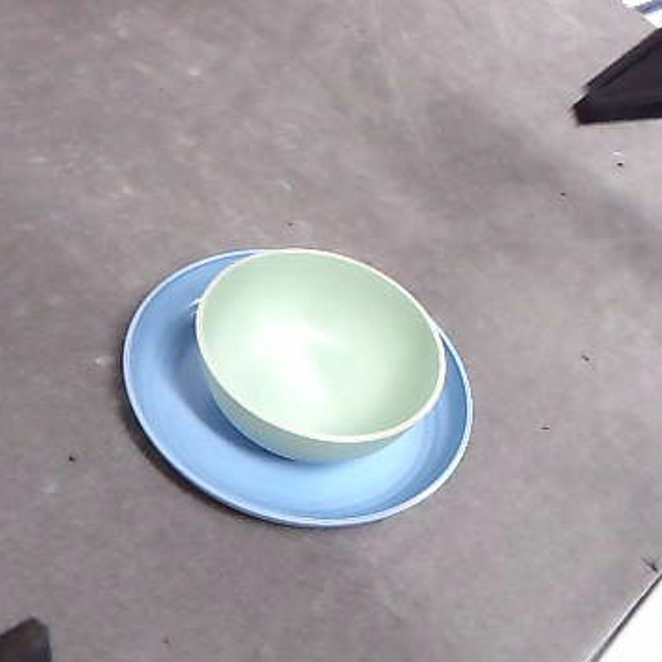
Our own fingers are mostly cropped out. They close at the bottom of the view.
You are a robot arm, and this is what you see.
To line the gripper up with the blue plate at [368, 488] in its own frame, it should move 0.1 centimeters to the left and 12.0 centimeters down.
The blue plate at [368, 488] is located 34.3 centimeters from the end effector's fingertips.
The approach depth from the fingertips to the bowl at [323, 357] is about 38.9 centimeters.
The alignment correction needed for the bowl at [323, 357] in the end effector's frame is 2.8 centimeters to the left and 6.4 centimeters down.
